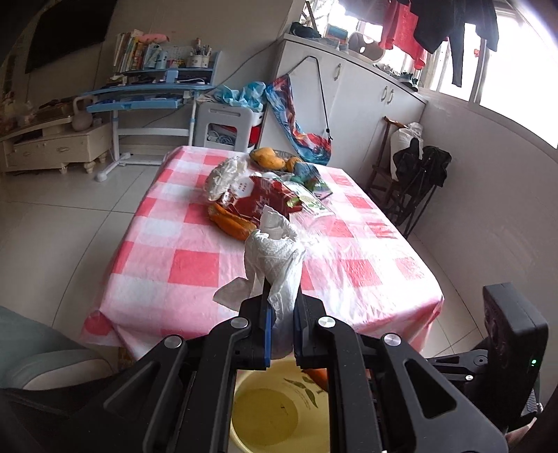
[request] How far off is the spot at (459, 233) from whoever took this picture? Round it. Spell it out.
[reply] One hundred two centimetres
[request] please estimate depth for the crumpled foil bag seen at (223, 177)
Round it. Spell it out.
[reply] Thirty-one centimetres
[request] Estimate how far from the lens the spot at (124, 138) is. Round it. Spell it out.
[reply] One hundred twenty-four centimetres
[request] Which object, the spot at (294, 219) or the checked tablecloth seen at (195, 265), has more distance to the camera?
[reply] The spot at (294, 219)
